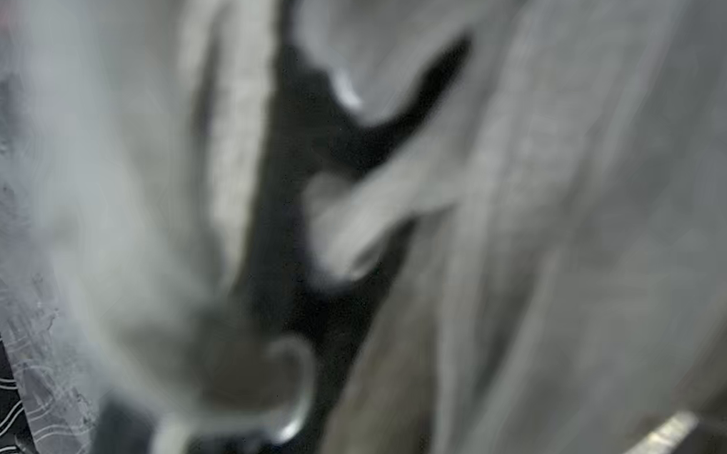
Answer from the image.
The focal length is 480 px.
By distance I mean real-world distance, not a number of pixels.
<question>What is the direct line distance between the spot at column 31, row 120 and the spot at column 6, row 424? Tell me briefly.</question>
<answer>Around 42.9 centimeters.</answer>
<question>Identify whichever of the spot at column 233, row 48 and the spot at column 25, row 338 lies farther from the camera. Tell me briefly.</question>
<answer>the spot at column 25, row 338</answer>
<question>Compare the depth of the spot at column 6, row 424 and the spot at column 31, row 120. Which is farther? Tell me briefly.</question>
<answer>The spot at column 6, row 424 lies farther out.</answer>
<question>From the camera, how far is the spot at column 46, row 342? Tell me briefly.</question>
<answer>The depth is 45.2 centimeters.</answer>
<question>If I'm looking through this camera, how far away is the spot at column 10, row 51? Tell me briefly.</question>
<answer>It's roughly 33.7 centimeters from the lens.</answer>
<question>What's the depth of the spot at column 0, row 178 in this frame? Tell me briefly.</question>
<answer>The depth is 41.8 centimeters.</answer>
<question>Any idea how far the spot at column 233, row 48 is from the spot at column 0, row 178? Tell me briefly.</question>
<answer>Just about 43.5 centimeters.</answer>
